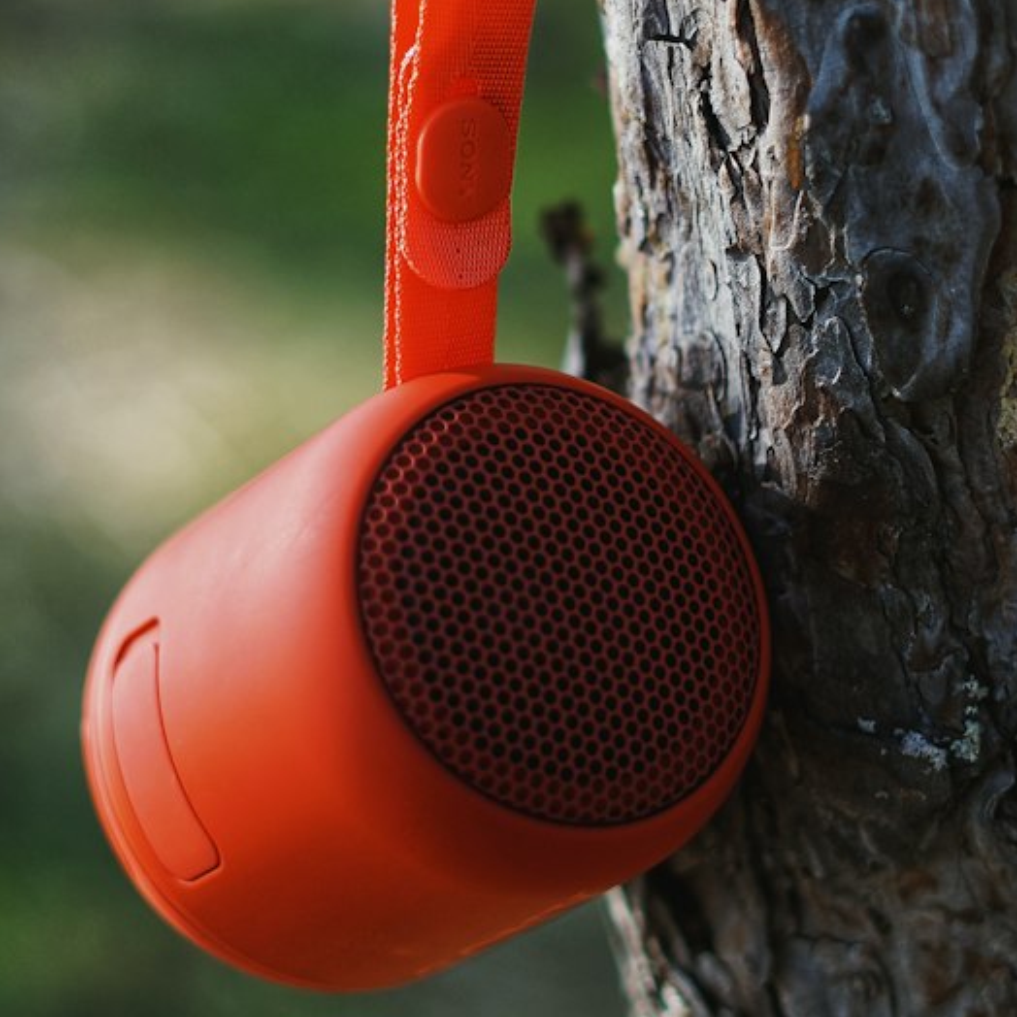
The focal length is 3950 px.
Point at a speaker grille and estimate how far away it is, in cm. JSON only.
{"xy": [559, 604], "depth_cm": 53.7}
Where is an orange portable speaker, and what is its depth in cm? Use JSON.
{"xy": [457, 505], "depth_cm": 53.8}
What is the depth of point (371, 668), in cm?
52.7
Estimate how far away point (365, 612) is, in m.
0.529
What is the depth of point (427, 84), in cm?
54.6
